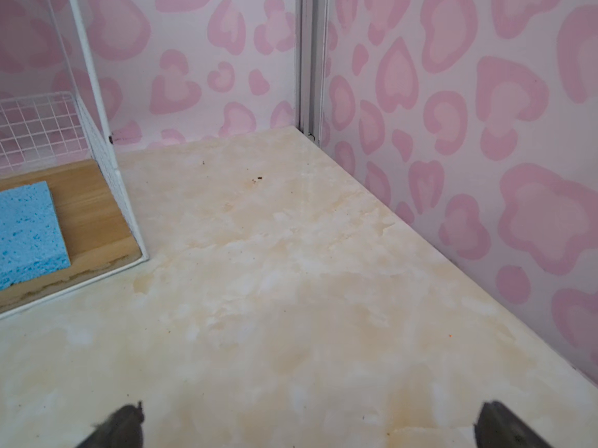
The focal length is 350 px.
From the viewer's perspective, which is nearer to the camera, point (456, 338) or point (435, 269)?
point (456, 338)

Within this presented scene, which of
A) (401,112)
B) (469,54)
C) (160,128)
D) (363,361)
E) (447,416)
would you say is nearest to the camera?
(447,416)

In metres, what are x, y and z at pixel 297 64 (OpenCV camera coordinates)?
(-0.001, -0.226, 0.527)

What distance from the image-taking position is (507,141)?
11.47 inches

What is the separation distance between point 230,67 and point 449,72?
0.986 feet

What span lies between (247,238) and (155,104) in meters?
0.270

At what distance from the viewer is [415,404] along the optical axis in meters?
0.200

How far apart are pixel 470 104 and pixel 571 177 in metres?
0.106

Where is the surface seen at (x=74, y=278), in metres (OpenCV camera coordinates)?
(-0.164, 0.038, 0.259)

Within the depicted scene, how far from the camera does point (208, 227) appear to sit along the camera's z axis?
33.0 centimetres

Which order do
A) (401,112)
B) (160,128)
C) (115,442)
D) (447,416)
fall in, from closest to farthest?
1. (115,442)
2. (447,416)
3. (401,112)
4. (160,128)

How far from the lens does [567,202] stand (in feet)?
0.850

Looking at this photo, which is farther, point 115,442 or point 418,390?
point 418,390

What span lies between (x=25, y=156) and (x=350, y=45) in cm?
42.6

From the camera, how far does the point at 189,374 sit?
0.699 feet

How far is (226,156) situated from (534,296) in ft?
1.190

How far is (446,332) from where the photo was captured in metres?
0.240

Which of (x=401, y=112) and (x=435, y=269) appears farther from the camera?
(x=401, y=112)

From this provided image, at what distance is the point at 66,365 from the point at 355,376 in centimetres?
17.8

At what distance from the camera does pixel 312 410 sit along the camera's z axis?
0.197 meters

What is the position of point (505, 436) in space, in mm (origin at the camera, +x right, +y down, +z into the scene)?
(48, 47, 80)

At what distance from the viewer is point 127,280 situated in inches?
10.83

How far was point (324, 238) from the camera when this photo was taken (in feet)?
1.050
